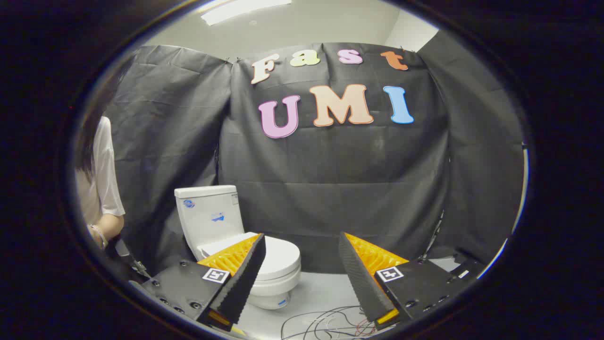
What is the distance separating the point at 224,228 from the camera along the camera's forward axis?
2.240 feet

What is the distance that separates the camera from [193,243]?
0.498m

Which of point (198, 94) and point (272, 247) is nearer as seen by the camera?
point (272, 247)

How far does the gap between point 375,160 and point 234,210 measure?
2.721ft

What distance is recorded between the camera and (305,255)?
883 mm

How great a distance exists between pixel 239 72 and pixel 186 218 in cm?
126.7

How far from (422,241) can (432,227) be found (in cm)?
12.0

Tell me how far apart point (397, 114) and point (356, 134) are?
0.292 metres

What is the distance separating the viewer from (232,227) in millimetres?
737

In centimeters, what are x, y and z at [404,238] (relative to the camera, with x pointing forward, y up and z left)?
(71.5, -42.9, -59.4)

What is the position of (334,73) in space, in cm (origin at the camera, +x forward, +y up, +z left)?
(75.3, 73.9, -18.1)

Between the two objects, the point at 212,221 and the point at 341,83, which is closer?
the point at 212,221

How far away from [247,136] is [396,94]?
3.292 ft

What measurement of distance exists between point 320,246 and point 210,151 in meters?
1.015

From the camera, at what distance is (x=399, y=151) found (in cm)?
72.1

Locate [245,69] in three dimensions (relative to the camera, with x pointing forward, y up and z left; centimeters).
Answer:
(93.0, 104.2, 50.7)

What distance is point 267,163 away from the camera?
936 mm

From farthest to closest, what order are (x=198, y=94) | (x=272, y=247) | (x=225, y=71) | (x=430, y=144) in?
1. (x=225, y=71)
2. (x=198, y=94)
3. (x=430, y=144)
4. (x=272, y=247)

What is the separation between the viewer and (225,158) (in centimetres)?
96.0

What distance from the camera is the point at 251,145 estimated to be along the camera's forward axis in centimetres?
95.6

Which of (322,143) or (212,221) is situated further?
(322,143)

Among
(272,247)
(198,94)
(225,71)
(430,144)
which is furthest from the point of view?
(225,71)

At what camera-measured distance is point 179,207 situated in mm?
500
